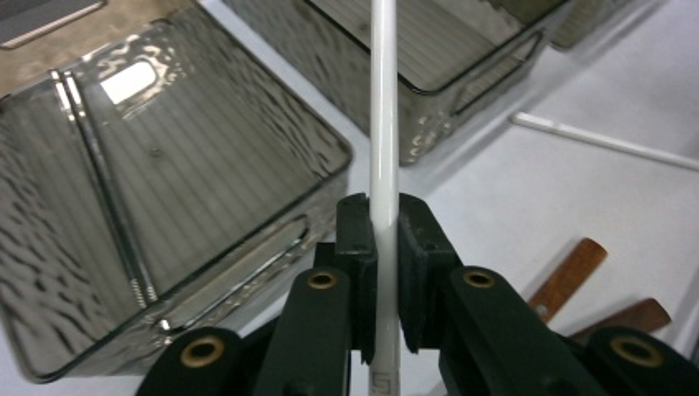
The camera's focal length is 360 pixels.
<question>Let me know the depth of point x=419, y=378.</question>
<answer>Point x=419, y=378 sits about 19.6 cm away.</answer>
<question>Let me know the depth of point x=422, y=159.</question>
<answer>Point x=422, y=159 sits about 25.9 cm away.</answer>
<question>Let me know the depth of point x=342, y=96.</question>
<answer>Point x=342, y=96 sits about 25.8 cm away.</answer>
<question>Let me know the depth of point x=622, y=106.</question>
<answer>Point x=622, y=106 sits about 28.0 cm away.</answer>
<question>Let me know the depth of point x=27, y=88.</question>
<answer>Point x=27, y=88 sits about 28.3 cm away.</answer>
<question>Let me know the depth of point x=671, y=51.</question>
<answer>Point x=671, y=51 sits about 30.6 cm away.</answer>
